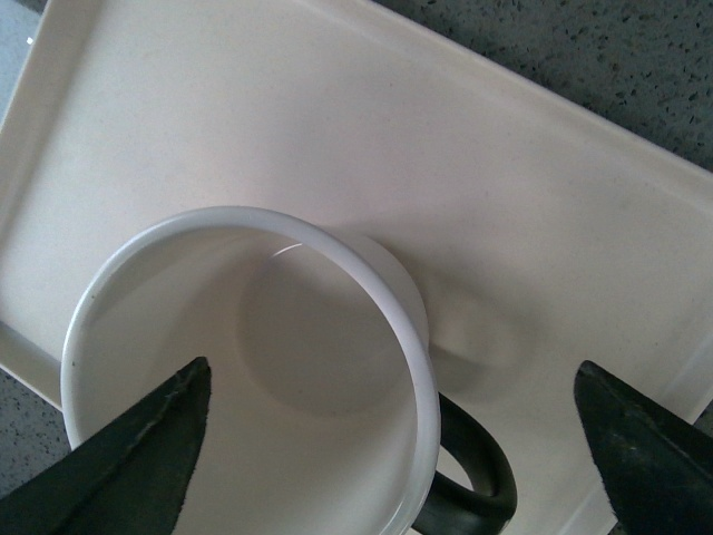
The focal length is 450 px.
Leave the leftmost of the two items and take the other. Which one gets taken, the mug at (330, 422) or the handle at (453, 509)?
=> the handle
From this camera angle, which side of the handle at (453, 509) should you avoid searching to find the mug at (330, 422): left or right?
=> right
